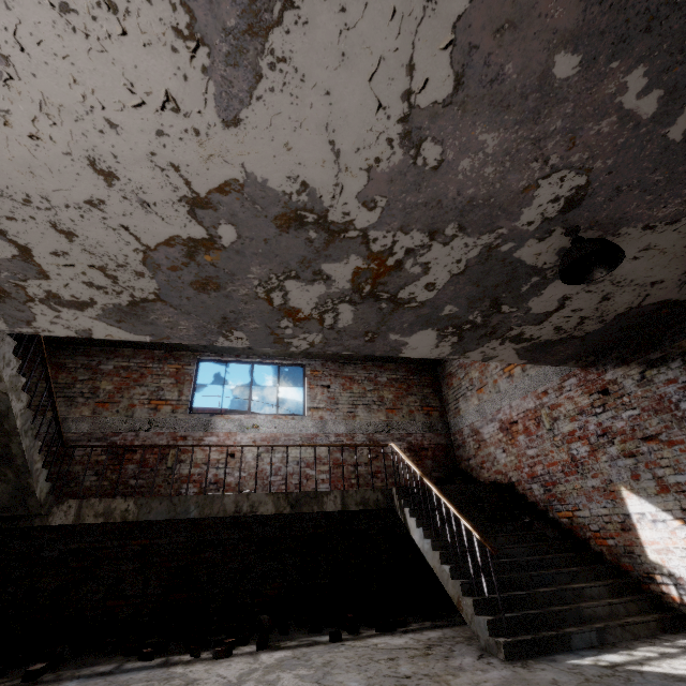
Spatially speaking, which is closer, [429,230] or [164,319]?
[429,230]

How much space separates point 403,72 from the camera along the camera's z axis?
1.75 meters

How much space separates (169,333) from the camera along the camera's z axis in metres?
3.82

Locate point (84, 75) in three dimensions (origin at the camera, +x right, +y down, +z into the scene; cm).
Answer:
(-127, -132, 169)

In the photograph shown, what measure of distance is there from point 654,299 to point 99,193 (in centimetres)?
527

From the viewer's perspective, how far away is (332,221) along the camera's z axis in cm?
257

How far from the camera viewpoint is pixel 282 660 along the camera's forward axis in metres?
3.66

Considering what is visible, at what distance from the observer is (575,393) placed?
5.41m

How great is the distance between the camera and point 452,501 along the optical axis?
5.91 meters

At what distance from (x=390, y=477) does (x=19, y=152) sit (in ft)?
25.5

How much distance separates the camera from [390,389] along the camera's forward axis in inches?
352

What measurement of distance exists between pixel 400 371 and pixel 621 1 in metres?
8.07

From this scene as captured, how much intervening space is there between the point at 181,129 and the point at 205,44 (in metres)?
0.46

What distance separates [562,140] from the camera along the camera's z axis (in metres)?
2.12

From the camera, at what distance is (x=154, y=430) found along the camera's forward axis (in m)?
7.15

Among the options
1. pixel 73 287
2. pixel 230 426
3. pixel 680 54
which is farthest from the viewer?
pixel 230 426

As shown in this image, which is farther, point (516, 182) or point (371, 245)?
point (371, 245)

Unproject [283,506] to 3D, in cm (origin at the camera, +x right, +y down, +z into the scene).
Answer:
(-97, 267, 561)

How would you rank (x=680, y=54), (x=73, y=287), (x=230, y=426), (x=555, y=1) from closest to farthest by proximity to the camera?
(x=555, y=1), (x=680, y=54), (x=73, y=287), (x=230, y=426)

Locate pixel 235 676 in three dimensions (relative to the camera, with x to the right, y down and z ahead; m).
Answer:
(-1.04, 3.23, 3.31)

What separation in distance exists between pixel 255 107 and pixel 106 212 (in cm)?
134

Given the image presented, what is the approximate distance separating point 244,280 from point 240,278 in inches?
1.7

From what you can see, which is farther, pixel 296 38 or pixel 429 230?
pixel 429 230
